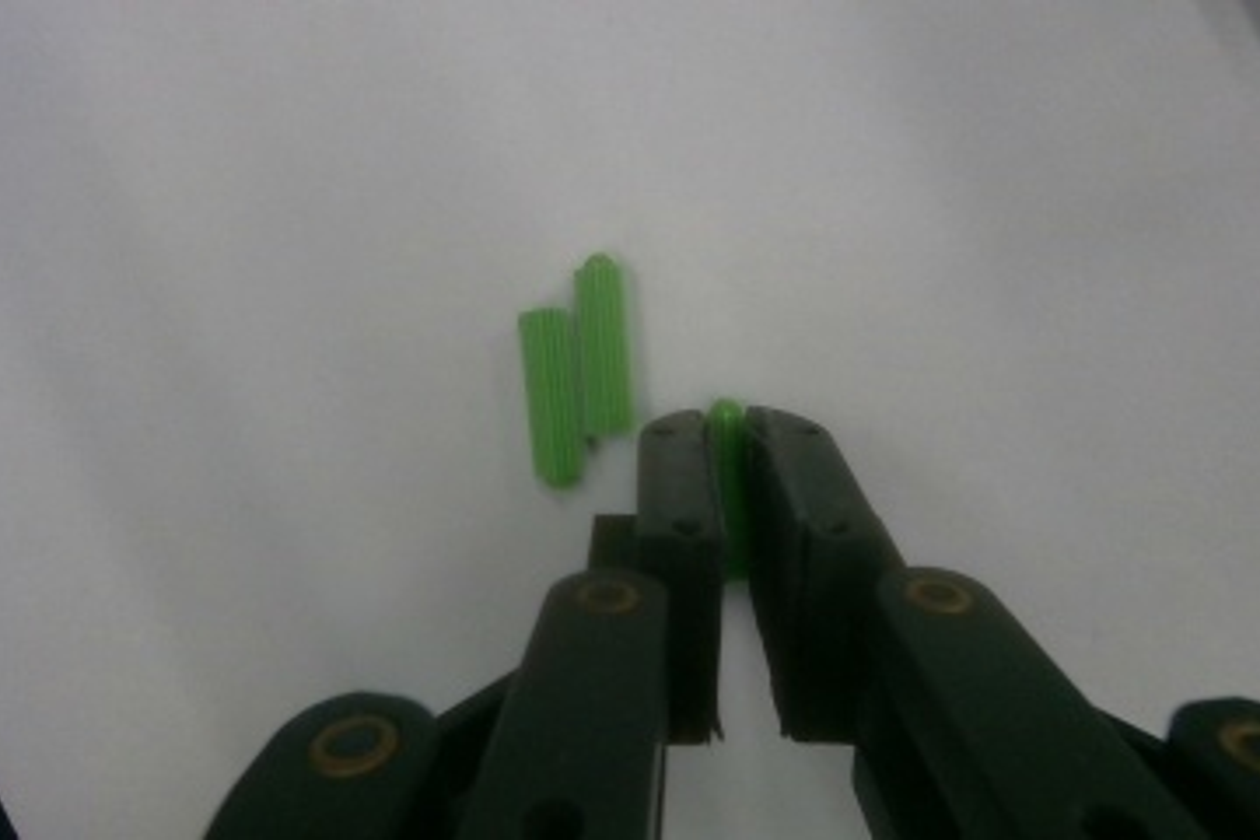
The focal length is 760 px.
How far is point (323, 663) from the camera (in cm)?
11.7
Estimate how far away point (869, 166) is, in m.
0.110
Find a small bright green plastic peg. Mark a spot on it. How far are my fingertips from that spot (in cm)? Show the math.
Where the fingertips would meet: at (716, 464), depth ≈ 11.2 cm
Small bright green plastic peg: at (547, 330), depth ≈ 11.1 cm
Forward = object depth - fingertip depth = 11.1 - 11.2 = -0.1 cm
Right of the fingertips ≈ -2.5 cm
Down from the fingertips ≈ -1.9 cm
Straight-line distance = √(forward² + right² + down²) = √((-0.1)² + (-2.5)² + (-1.9)²) = 3.1 cm
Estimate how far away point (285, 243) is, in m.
0.116
